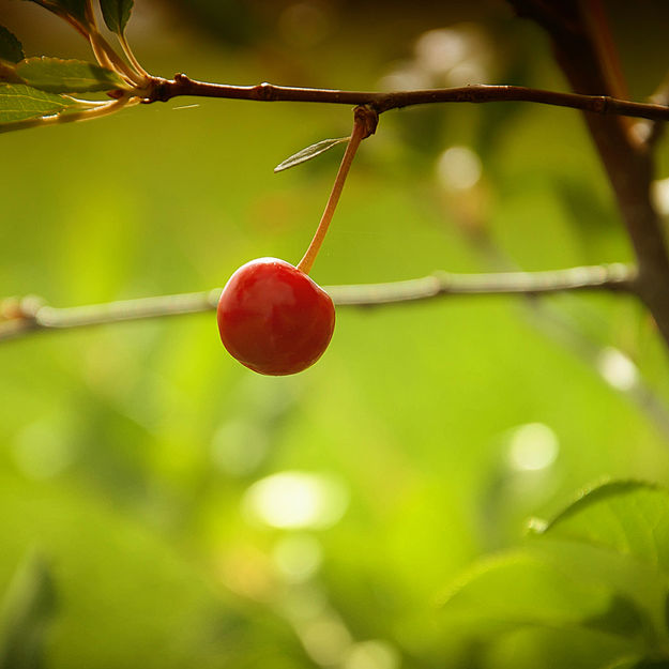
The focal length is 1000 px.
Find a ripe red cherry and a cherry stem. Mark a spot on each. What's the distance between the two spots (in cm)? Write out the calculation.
Ripe red cherry: at (274, 317), depth: about 14.1 cm
Cherry stem: at (338, 183), depth: about 12.8 cm
Gap across the image: about 1.9 cm
Depth gap = 14.1 - 12.8 = 1.3 cm
Total distance = sqrt(gap across the image^2 + depth gap^2) = sqrt(1.9^2 + 1.3^2) = 2.3 cm
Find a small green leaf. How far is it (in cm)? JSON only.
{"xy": [649, 538], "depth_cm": 15.0}
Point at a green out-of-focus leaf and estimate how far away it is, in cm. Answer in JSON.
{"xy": [536, 599], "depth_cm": 16.6}
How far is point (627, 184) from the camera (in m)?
0.176
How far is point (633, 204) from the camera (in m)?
0.178
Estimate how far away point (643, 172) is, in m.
0.177
